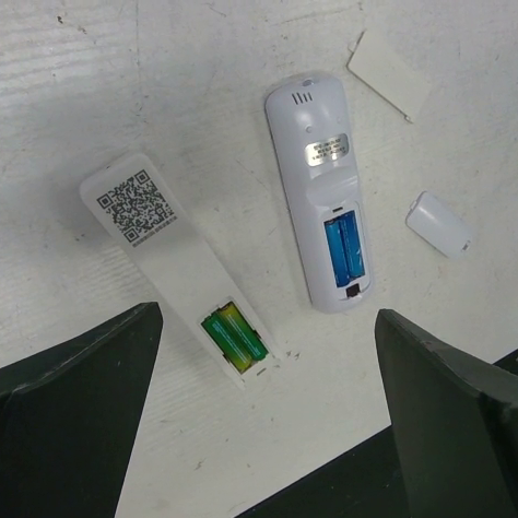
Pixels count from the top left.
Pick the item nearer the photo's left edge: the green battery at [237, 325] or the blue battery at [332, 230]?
the green battery
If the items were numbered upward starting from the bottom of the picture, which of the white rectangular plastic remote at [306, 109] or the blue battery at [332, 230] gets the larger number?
the white rectangular plastic remote
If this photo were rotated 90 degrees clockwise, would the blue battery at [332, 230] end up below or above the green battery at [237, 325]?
below
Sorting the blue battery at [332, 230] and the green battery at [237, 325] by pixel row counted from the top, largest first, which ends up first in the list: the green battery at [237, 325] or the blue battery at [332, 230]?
the green battery
